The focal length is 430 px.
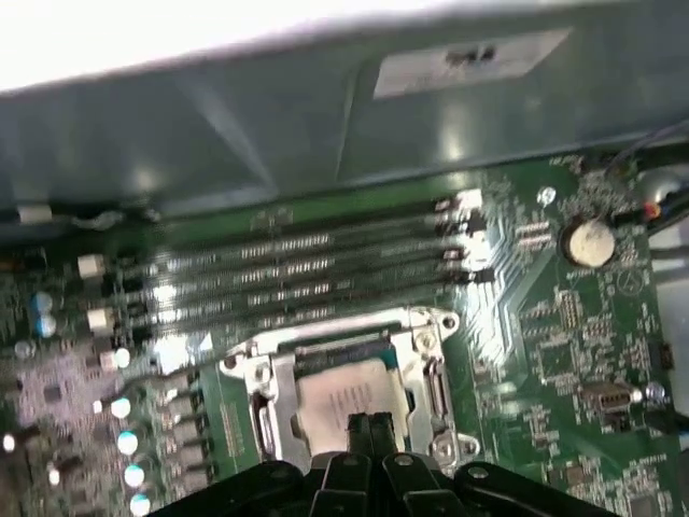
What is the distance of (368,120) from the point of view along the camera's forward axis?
9.6 centimetres

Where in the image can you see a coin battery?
(589, 242)

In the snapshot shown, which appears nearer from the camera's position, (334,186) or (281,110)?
(281,110)

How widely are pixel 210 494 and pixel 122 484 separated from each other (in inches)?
4.76

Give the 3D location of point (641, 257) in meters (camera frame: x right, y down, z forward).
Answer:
(0.135, -0.003, 0.191)

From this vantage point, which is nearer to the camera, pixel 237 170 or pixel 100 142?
pixel 100 142

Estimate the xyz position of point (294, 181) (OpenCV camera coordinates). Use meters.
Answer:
(-0.018, -0.030, 0.154)

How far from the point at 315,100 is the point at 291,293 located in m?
0.112

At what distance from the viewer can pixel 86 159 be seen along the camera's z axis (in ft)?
0.317

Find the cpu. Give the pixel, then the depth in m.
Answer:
[347,395], 0.177 m

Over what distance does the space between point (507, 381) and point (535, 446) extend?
0.106 feet

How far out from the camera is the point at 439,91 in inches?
3.31

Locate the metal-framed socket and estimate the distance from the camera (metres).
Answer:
(425, 324), 0.182 metres

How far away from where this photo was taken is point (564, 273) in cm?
18.9

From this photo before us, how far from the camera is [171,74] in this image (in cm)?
6.2

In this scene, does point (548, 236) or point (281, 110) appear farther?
point (548, 236)

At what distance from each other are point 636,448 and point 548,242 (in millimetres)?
103

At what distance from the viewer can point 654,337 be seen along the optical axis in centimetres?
19.2

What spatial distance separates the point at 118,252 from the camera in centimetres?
17.8

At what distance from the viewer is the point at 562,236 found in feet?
0.619
